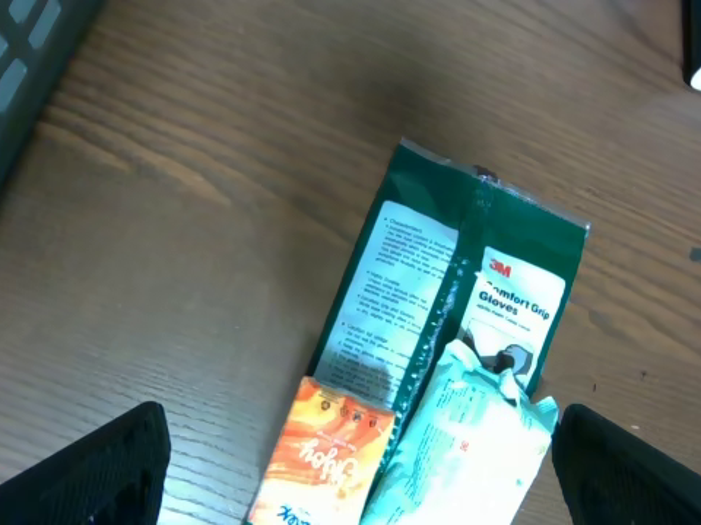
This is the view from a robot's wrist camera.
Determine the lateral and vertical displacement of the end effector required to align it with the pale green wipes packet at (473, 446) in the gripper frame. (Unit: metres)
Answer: 0.061 metres right and 0.123 metres down.
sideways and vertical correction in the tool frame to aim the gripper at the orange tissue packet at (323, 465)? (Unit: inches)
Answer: 0.6 inches left and 4.7 inches down.
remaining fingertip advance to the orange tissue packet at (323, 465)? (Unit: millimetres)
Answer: 93 millimetres.
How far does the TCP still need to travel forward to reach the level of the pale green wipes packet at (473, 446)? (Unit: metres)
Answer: 0.109 metres.
